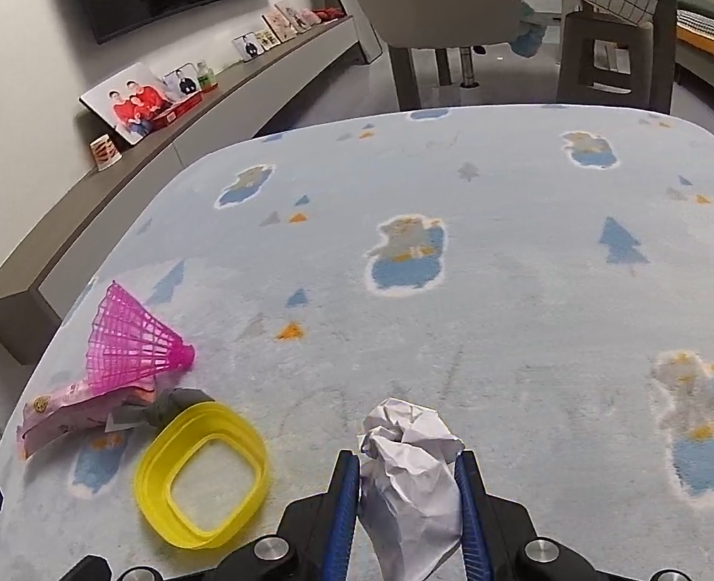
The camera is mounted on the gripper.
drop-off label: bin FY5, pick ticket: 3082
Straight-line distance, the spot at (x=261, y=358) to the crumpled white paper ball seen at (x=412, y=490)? ~175 millimetres
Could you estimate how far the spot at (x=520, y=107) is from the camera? ~471 millimetres
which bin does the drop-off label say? The drop-off label says bin FY5.
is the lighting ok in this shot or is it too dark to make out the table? Lighting is fine, the table is evenly lit and easy to make out.
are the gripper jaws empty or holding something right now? They're holding something, with an item pinched between the two jaws.
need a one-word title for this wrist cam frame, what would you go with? Gripping
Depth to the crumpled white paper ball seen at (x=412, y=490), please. ~100 millimetres
